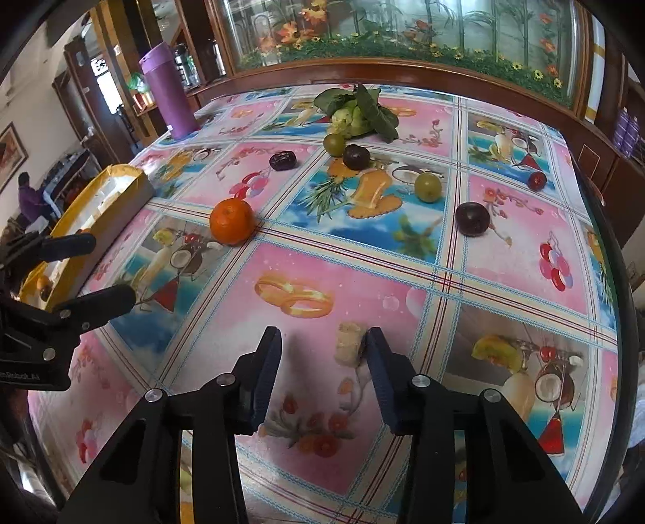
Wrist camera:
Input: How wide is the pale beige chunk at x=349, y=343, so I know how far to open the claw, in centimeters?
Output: 1.2 cm
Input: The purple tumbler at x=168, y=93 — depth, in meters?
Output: 0.319 m
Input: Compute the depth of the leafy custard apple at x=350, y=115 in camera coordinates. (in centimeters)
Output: 23.4 cm
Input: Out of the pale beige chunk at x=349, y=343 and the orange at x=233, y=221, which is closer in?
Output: the pale beige chunk
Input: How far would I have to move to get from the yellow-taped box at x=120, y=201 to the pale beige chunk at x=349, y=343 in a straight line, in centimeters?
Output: 30.1 cm
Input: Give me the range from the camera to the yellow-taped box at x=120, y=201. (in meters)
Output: 0.220 m
